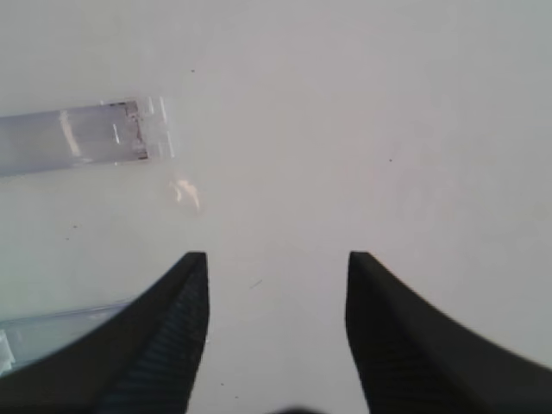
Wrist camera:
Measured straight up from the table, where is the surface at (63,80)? 0.0 centimetres
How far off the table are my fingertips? 14.3 centimetres
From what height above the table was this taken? 25.4 centimetres
